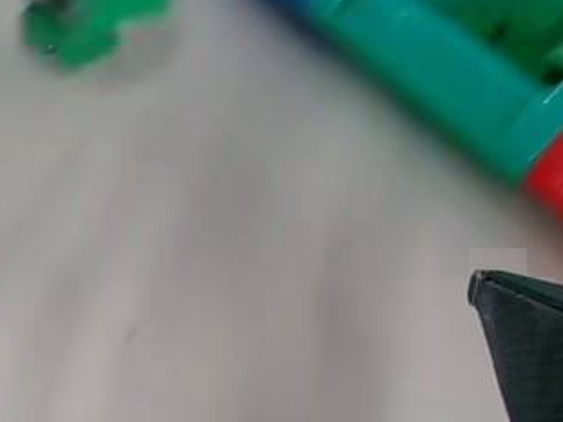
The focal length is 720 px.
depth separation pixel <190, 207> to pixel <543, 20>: 3 in
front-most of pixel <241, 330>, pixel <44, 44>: Pixel <241, 330>
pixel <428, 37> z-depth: 11 in
